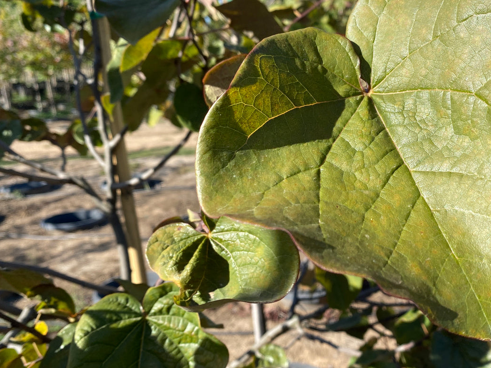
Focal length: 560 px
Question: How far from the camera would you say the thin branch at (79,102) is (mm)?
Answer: 979 millimeters

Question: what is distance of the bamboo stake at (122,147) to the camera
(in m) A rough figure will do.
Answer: 0.96 meters

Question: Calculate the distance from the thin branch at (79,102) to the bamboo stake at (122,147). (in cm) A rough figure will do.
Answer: 12 centimeters

